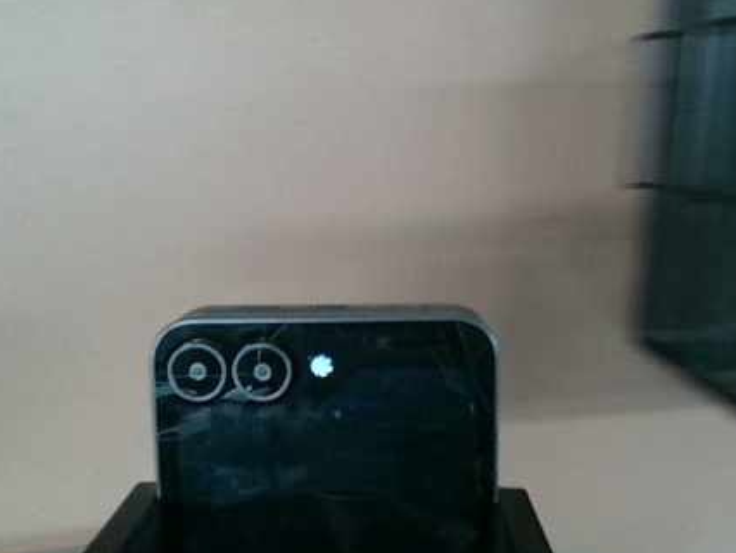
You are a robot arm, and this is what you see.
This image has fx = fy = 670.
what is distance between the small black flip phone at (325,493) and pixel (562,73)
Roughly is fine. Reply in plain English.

That's roughly 320 millimeters.

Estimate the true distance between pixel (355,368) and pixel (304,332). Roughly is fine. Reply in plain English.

It comes to 13 millimeters.

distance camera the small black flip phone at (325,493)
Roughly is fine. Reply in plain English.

It's about 142 millimeters away.

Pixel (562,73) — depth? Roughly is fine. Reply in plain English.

Depth: 387 millimeters.

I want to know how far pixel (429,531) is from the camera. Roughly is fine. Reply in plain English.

Its depth is about 142 millimeters.

